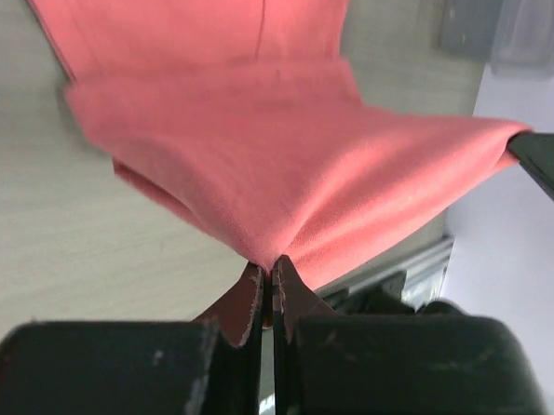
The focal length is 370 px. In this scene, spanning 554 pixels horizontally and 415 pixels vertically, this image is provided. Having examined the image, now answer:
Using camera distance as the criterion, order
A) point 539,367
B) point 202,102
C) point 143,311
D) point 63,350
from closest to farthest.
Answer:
point 63,350 < point 202,102 < point 143,311 < point 539,367

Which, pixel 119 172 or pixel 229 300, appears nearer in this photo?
pixel 229 300

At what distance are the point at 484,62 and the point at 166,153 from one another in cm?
63.3

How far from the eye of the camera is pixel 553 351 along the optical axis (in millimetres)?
666

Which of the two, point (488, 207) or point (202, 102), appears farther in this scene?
point (488, 207)

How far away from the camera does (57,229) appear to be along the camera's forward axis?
0.781 feet

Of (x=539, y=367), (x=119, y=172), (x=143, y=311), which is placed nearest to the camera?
(x=119, y=172)

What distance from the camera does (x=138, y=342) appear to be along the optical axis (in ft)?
0.105

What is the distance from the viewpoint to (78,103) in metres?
0.218

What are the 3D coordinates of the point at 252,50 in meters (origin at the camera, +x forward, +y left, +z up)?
(0.295, 0.020, 0.126)

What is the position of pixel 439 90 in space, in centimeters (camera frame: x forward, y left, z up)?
(53.7, -23.9, 17.2)

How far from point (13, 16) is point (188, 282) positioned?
221mm

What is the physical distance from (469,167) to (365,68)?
8.61 inches

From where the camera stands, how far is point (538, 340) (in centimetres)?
68.0

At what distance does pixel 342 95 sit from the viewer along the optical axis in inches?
14.19

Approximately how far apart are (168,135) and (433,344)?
0.687 feet

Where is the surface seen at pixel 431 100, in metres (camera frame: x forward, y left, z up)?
(0.531, -0.225, 0.155)

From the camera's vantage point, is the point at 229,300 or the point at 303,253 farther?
the point at 303,253

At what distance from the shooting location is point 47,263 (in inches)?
9.43

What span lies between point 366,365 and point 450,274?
860 millimetres

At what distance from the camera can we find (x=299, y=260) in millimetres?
164

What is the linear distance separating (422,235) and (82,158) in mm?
578

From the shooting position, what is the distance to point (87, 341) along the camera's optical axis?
32 mm
